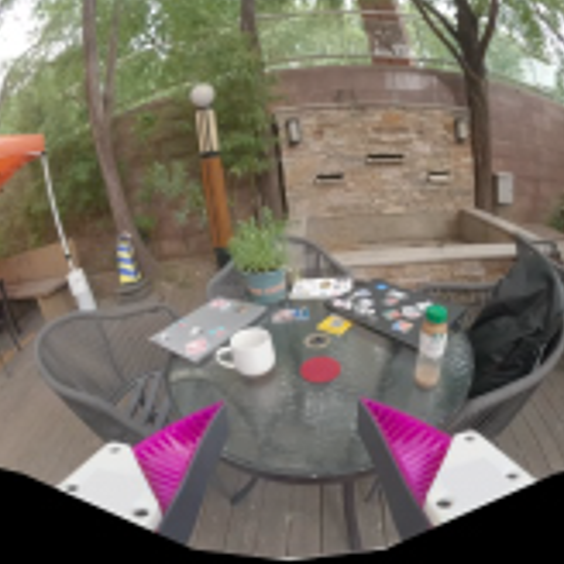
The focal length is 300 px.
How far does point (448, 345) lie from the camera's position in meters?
0.64

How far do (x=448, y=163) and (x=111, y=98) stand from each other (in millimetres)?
4408

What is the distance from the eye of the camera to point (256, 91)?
2.62 m

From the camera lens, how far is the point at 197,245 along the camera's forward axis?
3.97 m

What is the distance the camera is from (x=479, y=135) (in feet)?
9.72

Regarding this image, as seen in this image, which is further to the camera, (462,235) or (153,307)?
(462,235)

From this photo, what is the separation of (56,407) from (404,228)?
4.12m

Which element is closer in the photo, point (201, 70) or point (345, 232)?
point (201, 70)

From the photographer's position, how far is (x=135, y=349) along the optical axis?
115.0 centimetres

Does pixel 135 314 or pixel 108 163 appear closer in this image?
pixel 135 314

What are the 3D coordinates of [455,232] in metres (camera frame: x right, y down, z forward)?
(2.378, -0.696, 3.608)

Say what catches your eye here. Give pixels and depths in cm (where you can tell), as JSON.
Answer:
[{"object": "clear water bottle", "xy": [431, 345]}, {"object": "potted plant", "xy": [259, 249], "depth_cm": 93.9}, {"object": "stone wall", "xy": [369, 153], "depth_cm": 333.2}, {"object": "small red coaster", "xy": [324, 369], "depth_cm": 64.3}, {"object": "round glass patio table", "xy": [290, 421]}, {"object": "white mug", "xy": [245, 349]}]

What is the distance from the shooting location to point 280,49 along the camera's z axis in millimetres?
2968

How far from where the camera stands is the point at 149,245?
401.1 cm

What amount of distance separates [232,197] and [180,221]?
0.90 metres

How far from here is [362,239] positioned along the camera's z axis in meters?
3.73

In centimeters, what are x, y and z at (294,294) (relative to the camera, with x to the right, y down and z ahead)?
(4.1, 4.1, 103.6)

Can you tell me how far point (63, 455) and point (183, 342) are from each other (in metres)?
1.30
